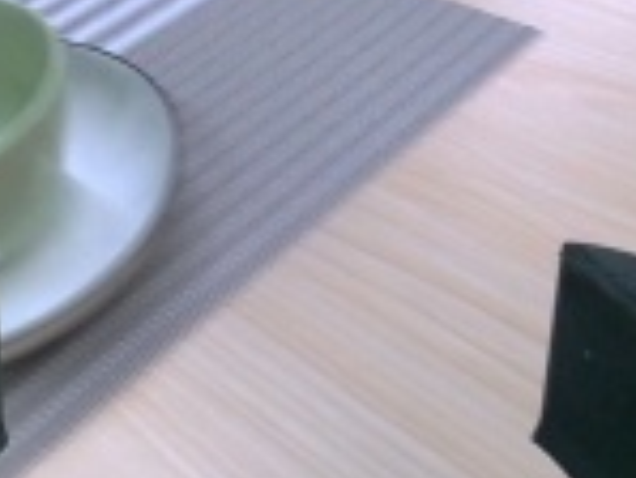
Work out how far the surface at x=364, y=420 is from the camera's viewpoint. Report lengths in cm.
28.4 centimetres

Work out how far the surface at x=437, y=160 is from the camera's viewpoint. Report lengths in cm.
36.6 centimetres

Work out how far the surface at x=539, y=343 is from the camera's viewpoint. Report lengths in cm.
30.2 centimetres

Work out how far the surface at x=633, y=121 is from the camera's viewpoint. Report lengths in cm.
37.5 centimetres

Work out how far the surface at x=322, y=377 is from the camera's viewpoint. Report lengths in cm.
29.6 centimetres

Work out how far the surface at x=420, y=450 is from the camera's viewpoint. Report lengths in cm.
27.6 centimetres

